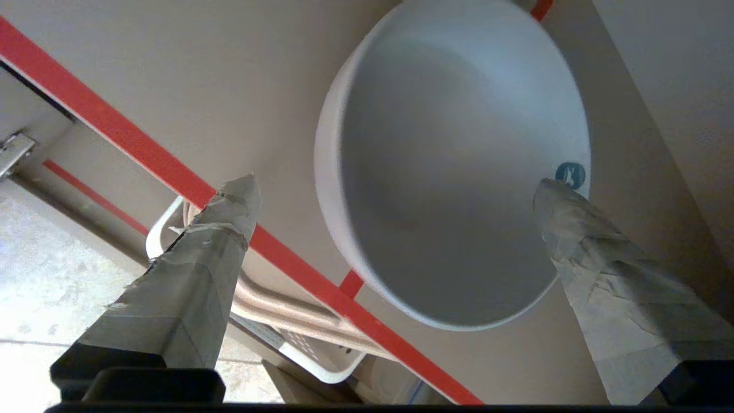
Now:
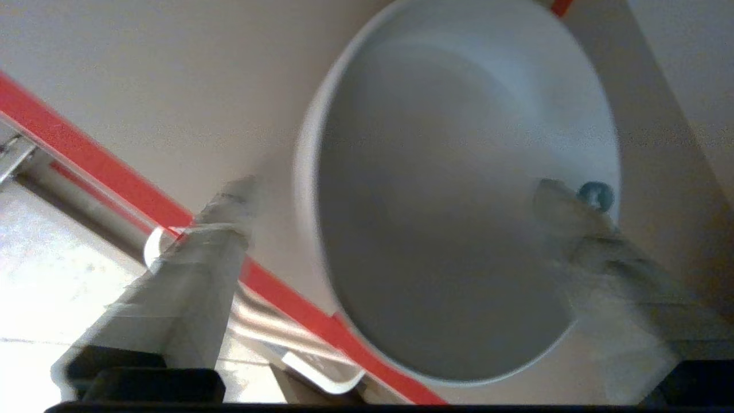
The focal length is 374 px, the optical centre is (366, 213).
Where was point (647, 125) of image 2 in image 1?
[617, 121]
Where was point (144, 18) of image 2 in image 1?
[179, 14]
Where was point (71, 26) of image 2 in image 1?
[116, 20]
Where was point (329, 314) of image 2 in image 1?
[337, 284]
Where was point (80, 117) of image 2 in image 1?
[121, 101]
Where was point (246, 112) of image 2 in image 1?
[266, 99]
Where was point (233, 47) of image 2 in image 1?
[254, 41]
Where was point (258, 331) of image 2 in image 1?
[261, 314]
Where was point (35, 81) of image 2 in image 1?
[84, 67]
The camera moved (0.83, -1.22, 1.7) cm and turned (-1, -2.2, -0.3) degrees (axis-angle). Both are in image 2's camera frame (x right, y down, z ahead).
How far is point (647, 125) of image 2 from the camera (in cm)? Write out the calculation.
Same point in image 1: (617, 121)
Lens distortion: small
Corrected for the turn = (617, 121) rotated by (1, 2.2, 0.3) degrees = (640, 113)
Disparity in y = 113 - 125 = -12 px
Pixels from centre = 113 - 213 = -100 px
Depth = (focal length * move down - pixels from centre * move ahead) / disparity = (374 * (-1.22) - (-100) * 1.7) / (-12) = (-456.28 - (-170)) / (-12) = -286.28 / (-12) = 23.9 cm
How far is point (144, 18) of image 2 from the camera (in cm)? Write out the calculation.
Same point in image 1: (179, 14)
Lens distortion: small
Corrected for the turn = (179, 14) rotated by (1, 2.2, 0.3) degrees = (196, 8)
Disparity in x = 196 - 144 = 52 px
Pixels from centre = 196 - 366 = -170 px
Depth = (focal length * move right - pixels from centre * move ahead) / disparity = (374 * 0.83 - (-170) * 1.7) / 52 = (310.42 - (-289)) / 52 = 599.42 / 52 = 11.5 cm
